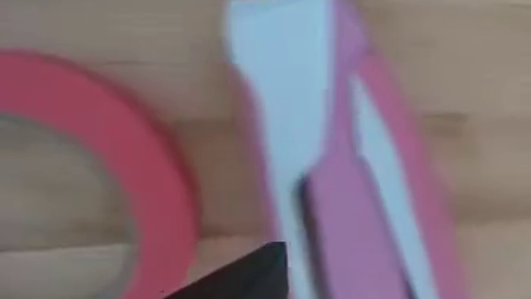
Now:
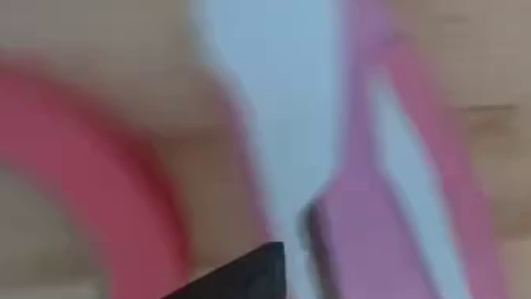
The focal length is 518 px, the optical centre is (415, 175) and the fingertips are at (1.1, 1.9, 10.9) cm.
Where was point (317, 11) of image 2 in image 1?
[314, 30]
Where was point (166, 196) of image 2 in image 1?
[186, 171]
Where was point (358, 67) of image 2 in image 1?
[343, 75]
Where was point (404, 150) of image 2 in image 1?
[377, 142]
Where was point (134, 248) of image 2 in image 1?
[162, 209]
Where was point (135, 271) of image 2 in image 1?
[162, 227]
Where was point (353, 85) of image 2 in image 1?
[339, 88]
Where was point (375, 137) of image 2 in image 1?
[355, 130]
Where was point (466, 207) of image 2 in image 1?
[424, 189]
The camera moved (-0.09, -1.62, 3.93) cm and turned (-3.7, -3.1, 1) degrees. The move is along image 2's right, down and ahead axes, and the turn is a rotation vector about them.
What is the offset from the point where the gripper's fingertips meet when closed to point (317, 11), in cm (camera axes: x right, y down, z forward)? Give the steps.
Match in image 1: (314, 30)
Lens distortion: small
Without the rotation = (314, 30) rotated by (3.7, 3.1, -1) degrees = (338, -4)
Shift in x = 338 - 317 = 21 px
Pixels from centre = 338 - 415 = -77 px
Depth = (focal length * move right - pixels from centre * move ahead) / shift = (518 * (-0.09) - (-77) * 3.93) / 21 = (-46.62 - (-302.61)) / 21 = 255.99 / 21 = 12.2 cm
Right of the camera = (x - centre x) * depth / focal length = (317 - 415) * 12.2 / 518 = -2.3 cm
Down from the camera = (y - centre y) * depth / focal length = (11 - 175) * 12.2 / 518 = -3.9 cm
Offset = (right, down, depth) - fingertips = (-2.3, -3.9, 12.2) - (1.1, 1.9, 10.9) = (-3.4, -5.8, 1.3) cm
Between the fingers? no
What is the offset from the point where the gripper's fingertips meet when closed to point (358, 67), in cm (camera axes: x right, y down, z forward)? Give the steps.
Match in image 1: (343, 75)
Lens distortion: small
Without the rotation = (343, 75) rotated by (3.7, 3.1, -1) degrees = (369, 42)
Shift in y = 42 - 67 = -25 px
Pixels from centre = 42 - 175 = -133 px
Depth = (focal length * move down - pixels from centre * move ahead) / shift = (518 * (-1.62) - (-133) * 3.93) / (-25) = (-839.16 - (-522.69)) / (-25) = -316.47 / (-25) = 12.7 cm
Right of the camera = (x - centre x) * depth / focal length = (358 - 415) * 12.7 / 518 = -1.4 cm
Down from the camera = (y - centre y) * depth / focal length = (67 - 175) * 12.7 / 518 = -2.6 cm
Offset = (right, down, depth) - fingertips = (-1.4, -2.6, 12.7) - (1.1, 1.9, 10.9) = (-2.5, -4.5, 1.8) cm
Between the fingers? no
